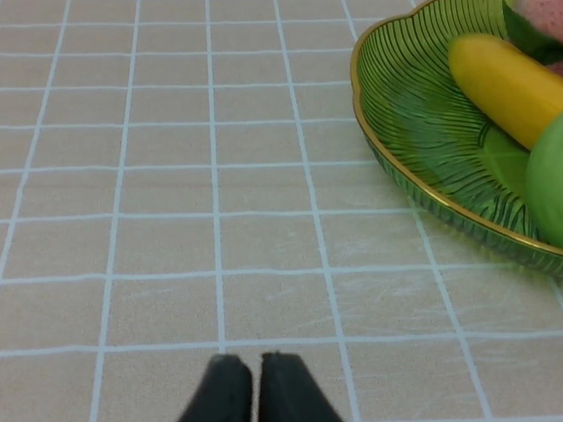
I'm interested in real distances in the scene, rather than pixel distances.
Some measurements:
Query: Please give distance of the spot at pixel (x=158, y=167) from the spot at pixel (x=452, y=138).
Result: approx. 149 millimetres
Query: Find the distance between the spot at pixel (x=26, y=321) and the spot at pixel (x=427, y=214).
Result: approx. 177 millimetres
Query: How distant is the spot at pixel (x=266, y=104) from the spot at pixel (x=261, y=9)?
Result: approx. 116 millimetres
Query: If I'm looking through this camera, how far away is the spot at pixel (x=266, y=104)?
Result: approx. 404 millimetres
